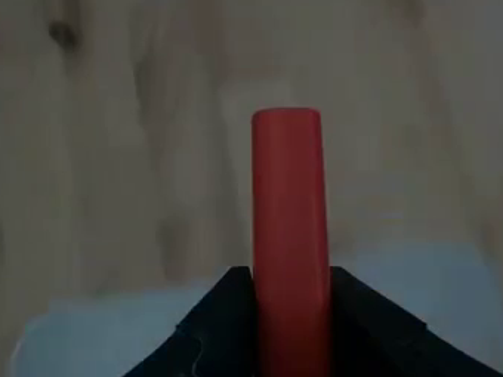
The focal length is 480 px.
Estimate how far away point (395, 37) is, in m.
0.308
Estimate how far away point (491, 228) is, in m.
0.277
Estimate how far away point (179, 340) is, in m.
0.070
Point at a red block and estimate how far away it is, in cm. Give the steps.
Location: (286, 231)
Endpoints: (256, 290), (330, 286)
Apparent size = √((330 − 256)² + (290 − 286)²) = 74 px
Actual size ≈ 1.3 cm
Distance = focal length × actual size / apparent size = 480 × 1.3 / 74 = 8.4 cm
